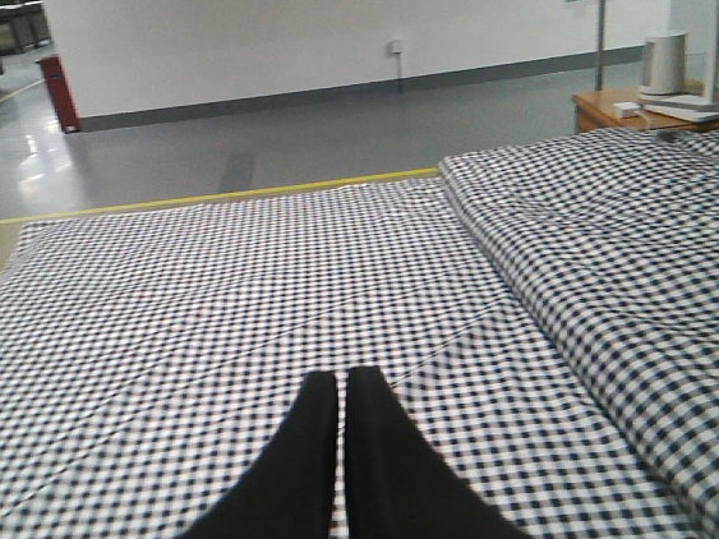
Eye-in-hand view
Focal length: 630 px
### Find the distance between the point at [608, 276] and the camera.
908 millimetres

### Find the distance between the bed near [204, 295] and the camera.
1136 millimetres

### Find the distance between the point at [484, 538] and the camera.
68 millimetres

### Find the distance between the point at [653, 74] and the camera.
1925 millimetres

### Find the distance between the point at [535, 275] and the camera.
963 millimetres

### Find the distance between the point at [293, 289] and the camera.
1121 millimetres

